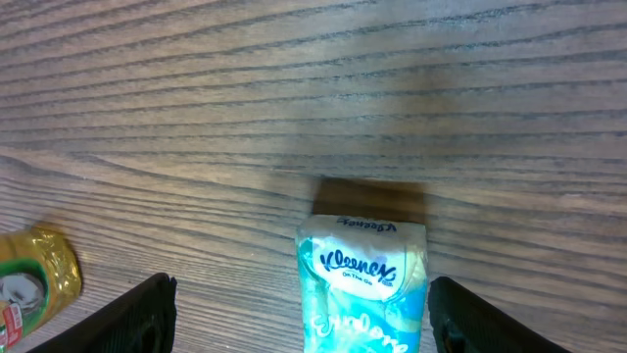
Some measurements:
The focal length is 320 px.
- What's the distance from my viewpoint to the point at [59, 305]? No need to be exact. Tell me briefly.
- Somewhere near 196 mm.
- which one closer to camera, the point at [110, 265] or the tissue pack @ [364, 285]? Answer in a sentence.
- The tissue pack @ [364, 285] is closest.
- The bottle @ [29, 279] is how far from the camera? No need to be exact. Answer in a sentence.
- It's roughly 178 mm from the lens.
